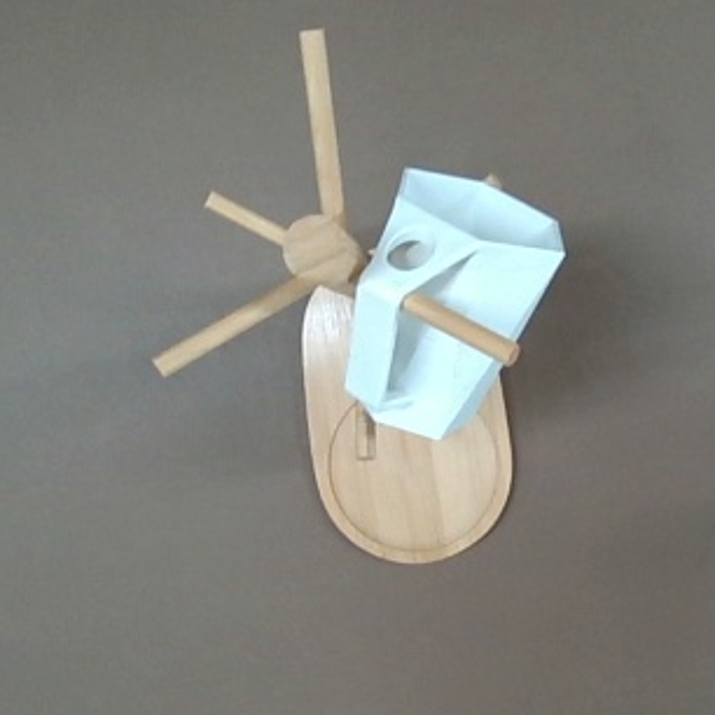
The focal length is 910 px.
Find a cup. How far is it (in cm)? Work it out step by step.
Pixel: (466, 300)
Edge pixels: (397, 428), (494, 188)
Size in pixels = √((494 - 397)² + (428 - 188)²) = 259 px
Physical size ≈ 11.7 cm
Distance = focal length × physical size / size in pixels = 910 × 11.7 / 259 = 41.1 cm
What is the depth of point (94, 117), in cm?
62.0
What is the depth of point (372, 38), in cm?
61.2
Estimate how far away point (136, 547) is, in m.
0.65
